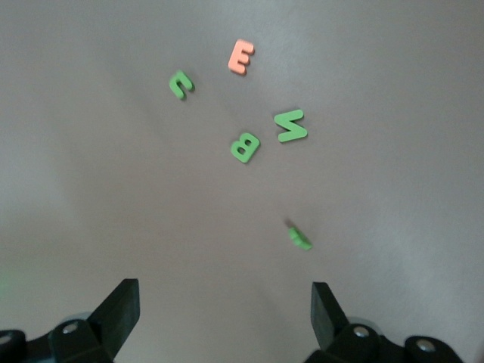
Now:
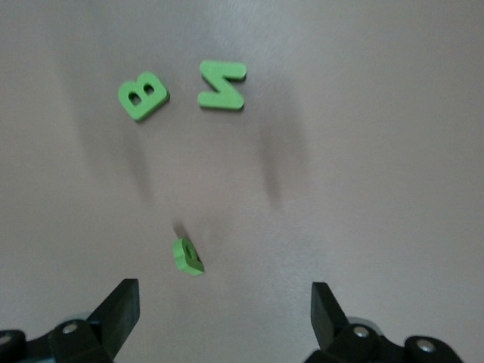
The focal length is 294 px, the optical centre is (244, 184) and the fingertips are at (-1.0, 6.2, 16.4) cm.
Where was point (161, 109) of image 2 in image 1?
[257, 151]
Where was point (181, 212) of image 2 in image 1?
[286, 211]
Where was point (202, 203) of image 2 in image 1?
[298, 201]
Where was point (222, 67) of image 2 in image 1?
[288, 115]
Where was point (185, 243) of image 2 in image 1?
[296, 230]
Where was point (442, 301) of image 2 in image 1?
out of view
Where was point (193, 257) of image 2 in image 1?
[303, 237]
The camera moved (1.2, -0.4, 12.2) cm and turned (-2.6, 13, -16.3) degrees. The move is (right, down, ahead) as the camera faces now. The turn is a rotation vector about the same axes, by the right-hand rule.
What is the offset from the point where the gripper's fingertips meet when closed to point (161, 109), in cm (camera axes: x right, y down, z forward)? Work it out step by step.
Match in image 1: (257, 151)
Lens distortion: small
Without the rotation = (257, 151) rotated by (2.6, -13, 16.3) degrees = (201, 133)
Shift in x = 201 - 161 = 40 px
Pixels from centre = 201 - 244 = -43 px
Depth = (focal length · move right - pixels from centre · move ahead) / shift = (294 · 1.2 - (-43) · 12.2) / 40 = (352.8 - (-524.6)) / 40 = 877.4 / 40 = 21.9 cm
Right of the camera = (x - centre x) · depth / focal length = (161 - 244) · 21.9 / 294 = -6.2 cm
Down from the camera = (y - centre y) · depth / focal length = (109 - 184) · 21.9 / 294 = -5.6 cm
Offset = (right, down, depth) - fingertips = (-6.2, -5.6, 21.9) - (-1.0, 6.2, 16.4) = (-5.2, -11.8, 5.5) cm
Between the fingers? no
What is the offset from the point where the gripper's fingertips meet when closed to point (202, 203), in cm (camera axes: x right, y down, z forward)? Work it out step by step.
Match in image 1: (298, 201)
Lens distortion: small
Without the rotation = (298, 201) rotated by (2.6, -13, 16.3) degrees = (227, 192)
Shift in x = 227 - 202 = 25 px
Pixels from centre = 227 - 244 = -17 px
Depth = (focal length · move right - pixels from centre · move ahead) / shift = (294 · 1.2 - (-17) · 12.2) / 25 = (352.8 - (-207.4)) / 25 = 560.2 / 25 = 22.4 cm
Right of the camera = (x - centre x) · depth / focal length = (202 - 244) · 22.4 / 294 = -3.2 cm
Down from the camera = (y - centre y) · depth / focal length = (203 - 184) · 22.4 / 294 = 1.4 cm
Offset = (right, down, depth) - fingertips = (-3.2, 1.4, 22.4) - (-1.0, 6.2, 16.4) = (-2.2, -4.8, 6.0) cm
Between the fingers? no
